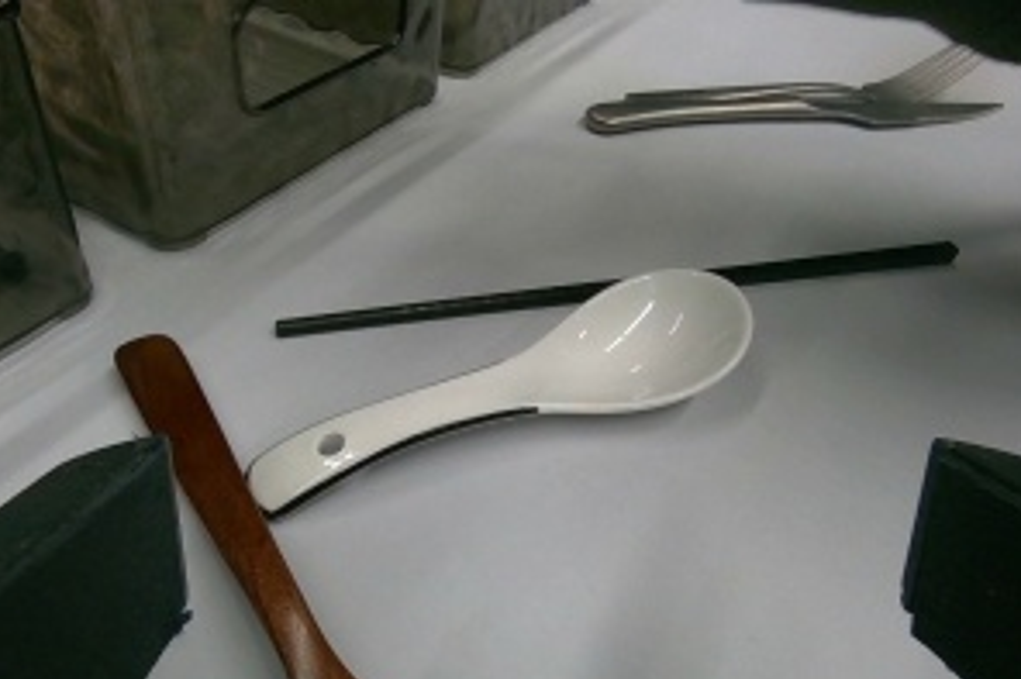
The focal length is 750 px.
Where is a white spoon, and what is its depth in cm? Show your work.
Location: (646, 346)
Edge pixels: (250, 474), (747, 308)
Size in pixels = √((747 - 250)² + (474 - 308)²) = 524 px
Physical size ≈ 13.3 cm
Distance = focal length × physical size / size in pixels = 750 × 13.3 / 524 = 19.0 cm
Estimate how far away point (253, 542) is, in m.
0.149
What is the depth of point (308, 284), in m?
0.222
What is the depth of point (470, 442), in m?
0.186
